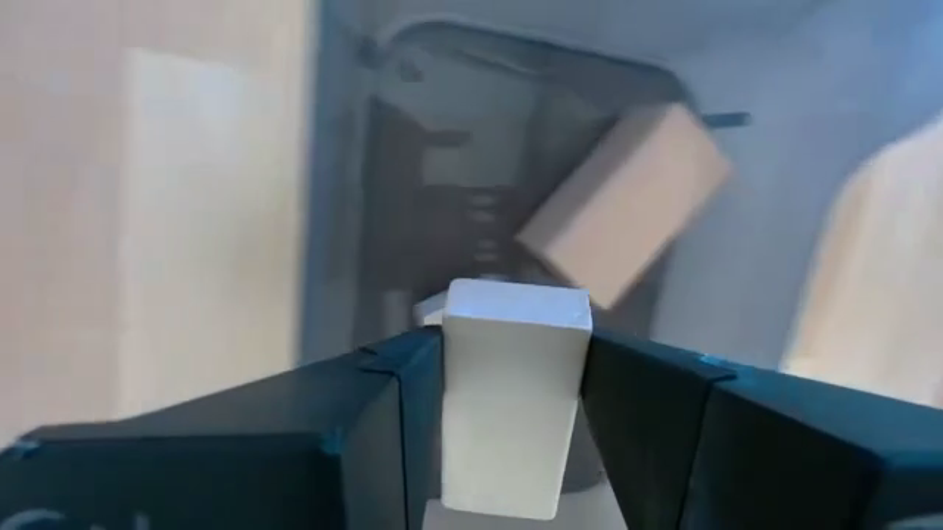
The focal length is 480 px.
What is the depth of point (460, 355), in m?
0.10
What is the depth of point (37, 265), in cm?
14.1
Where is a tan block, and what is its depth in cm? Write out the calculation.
Location: (621, 208)
Opposite edges: (561, 274), (699, 121)
Span in the image = √((699 − 561)² + (274 − 121)²) = 206 px
True span ≈ 6.4 cm
Depth = focal length × true span / span in the image = 480 × 6.4 / 206 = 14.9 cm
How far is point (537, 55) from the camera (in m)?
0.16
